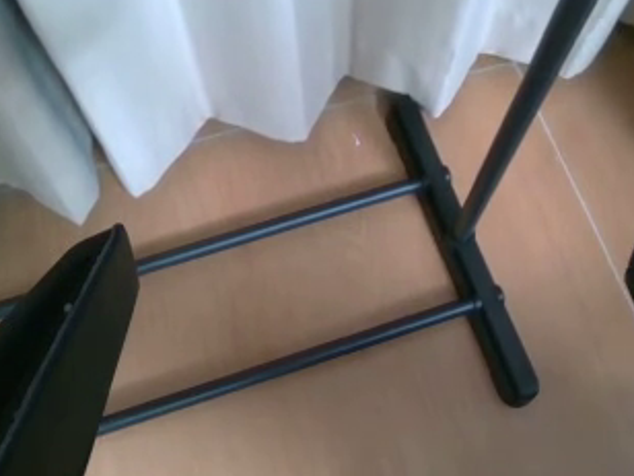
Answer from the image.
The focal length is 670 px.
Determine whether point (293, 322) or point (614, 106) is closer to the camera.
point (293, 322)
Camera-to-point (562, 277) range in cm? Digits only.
80.6
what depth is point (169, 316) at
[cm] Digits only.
78.5
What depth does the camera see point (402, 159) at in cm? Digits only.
86.7
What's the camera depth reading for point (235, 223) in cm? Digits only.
83.2
